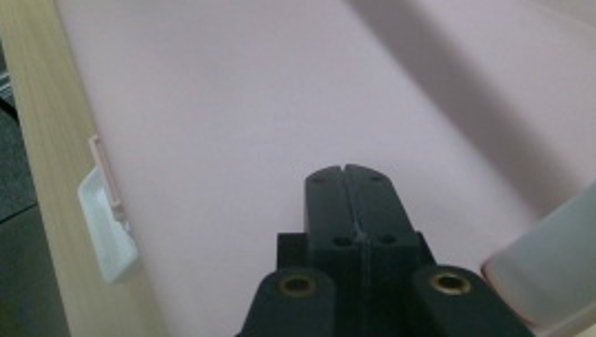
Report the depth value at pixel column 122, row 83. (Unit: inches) 5.8 inches
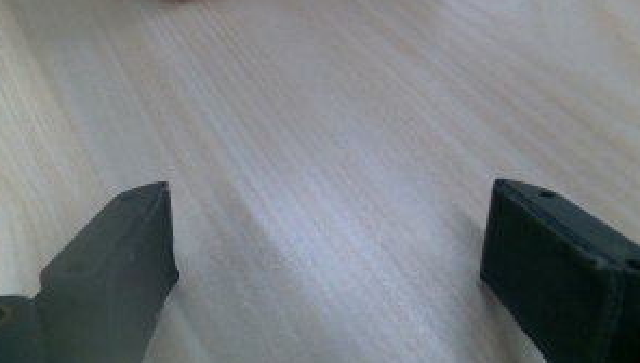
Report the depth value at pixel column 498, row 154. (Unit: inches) 4.8 inches
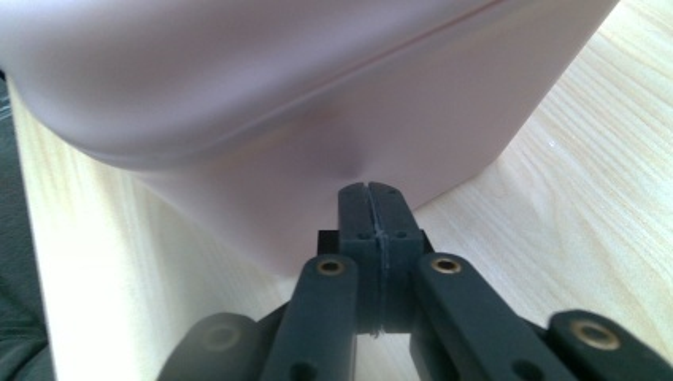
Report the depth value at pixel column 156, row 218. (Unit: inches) 7.6 inches
